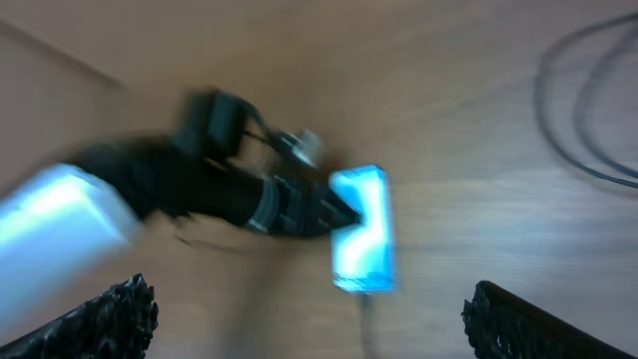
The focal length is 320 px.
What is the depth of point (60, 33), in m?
0.71
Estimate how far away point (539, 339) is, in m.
0.07
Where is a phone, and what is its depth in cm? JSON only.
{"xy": [362, 240], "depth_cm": 41.1}
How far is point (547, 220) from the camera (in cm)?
32.5
